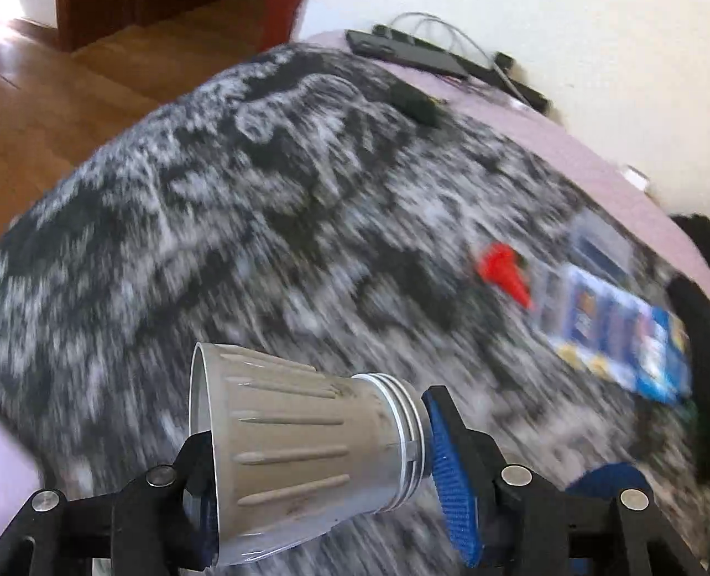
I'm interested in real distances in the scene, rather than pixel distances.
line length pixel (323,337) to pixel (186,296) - 7.5 cm.
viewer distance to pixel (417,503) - 15.2 cm.
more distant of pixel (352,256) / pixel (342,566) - Pixel (352,256).
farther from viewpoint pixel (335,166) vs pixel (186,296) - Pixel (335,166).
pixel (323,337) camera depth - 18.4 cm.
